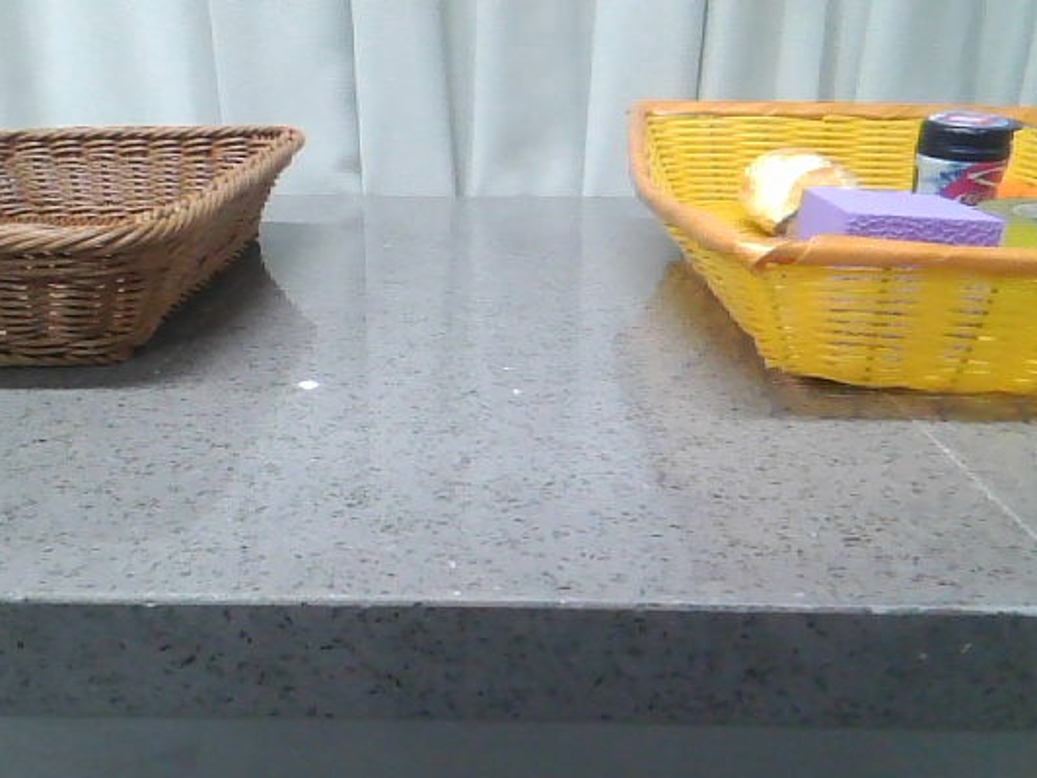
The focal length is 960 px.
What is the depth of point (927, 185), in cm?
54.0
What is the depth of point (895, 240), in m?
0.37
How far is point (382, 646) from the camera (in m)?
0.26
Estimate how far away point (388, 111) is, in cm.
80.2
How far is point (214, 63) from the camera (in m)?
0.80
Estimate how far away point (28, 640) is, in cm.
25.7
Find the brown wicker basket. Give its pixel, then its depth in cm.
(193, 197), 66.9 cm
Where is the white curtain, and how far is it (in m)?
(384, 98), 0.798 m
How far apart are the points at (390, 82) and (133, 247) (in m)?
0.49
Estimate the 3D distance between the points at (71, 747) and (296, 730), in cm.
7.1
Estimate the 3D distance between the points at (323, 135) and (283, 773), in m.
0.65
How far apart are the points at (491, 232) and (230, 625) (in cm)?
65.0
